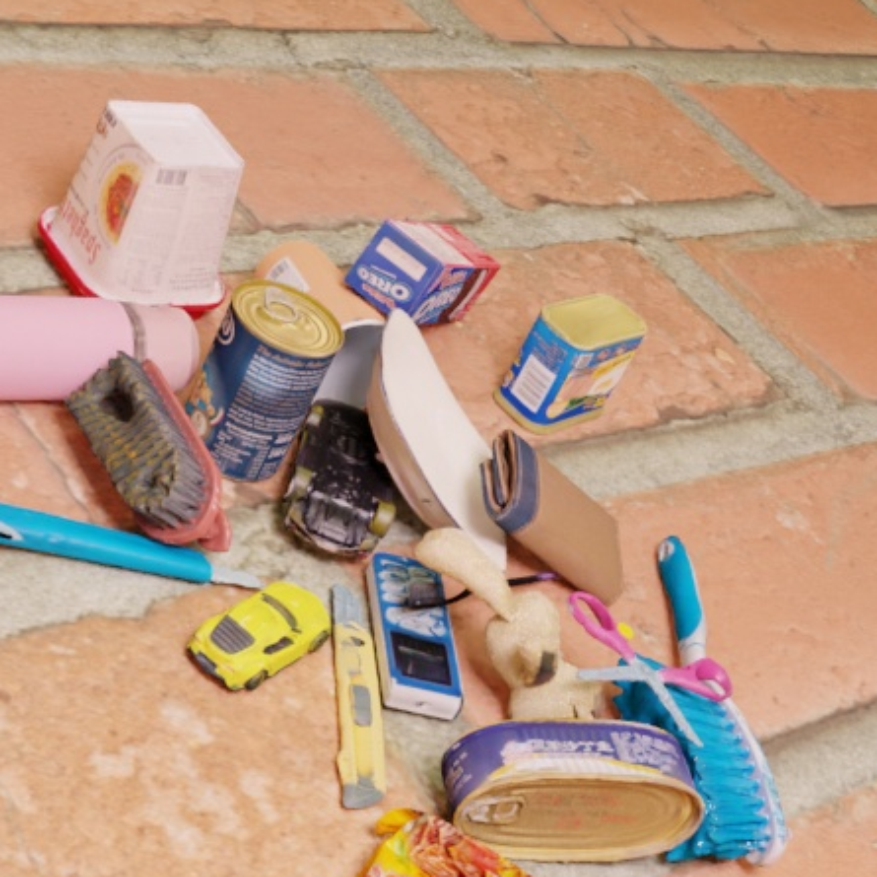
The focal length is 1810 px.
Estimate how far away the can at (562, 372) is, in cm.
137.2
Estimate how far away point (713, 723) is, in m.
1.143
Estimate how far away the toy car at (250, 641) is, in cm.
106.1
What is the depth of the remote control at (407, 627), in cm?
111.5
